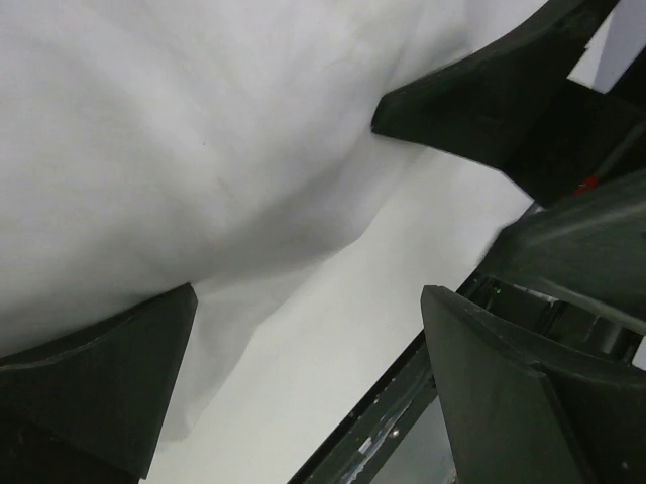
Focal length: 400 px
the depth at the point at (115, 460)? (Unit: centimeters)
~9.8 centimeters.
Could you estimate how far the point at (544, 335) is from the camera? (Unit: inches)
~15.8 inches.
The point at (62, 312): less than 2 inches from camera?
No.
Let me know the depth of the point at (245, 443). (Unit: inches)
~8.6 inches.
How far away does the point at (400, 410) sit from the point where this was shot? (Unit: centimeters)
~39.2 centimeters.
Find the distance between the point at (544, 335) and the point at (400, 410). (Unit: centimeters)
~16.7 centimeters.
